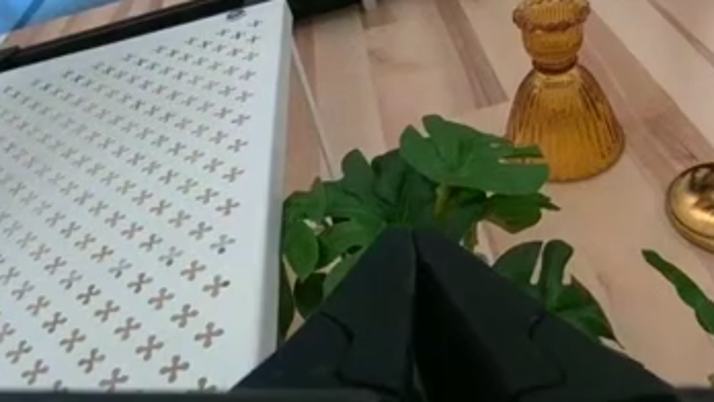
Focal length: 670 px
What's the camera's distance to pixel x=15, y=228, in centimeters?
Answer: I'd estimate 23.8 centimeters.
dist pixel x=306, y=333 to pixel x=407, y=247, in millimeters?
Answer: I get 30 millimeters.
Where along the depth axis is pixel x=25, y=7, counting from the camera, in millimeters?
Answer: That's 3664 millimeters.
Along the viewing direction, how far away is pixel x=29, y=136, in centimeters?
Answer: Depth: 28.8 centimeters.
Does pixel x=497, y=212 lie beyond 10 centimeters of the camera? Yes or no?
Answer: Yes
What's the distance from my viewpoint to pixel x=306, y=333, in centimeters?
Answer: Its depth is about 7.1 centimeters.
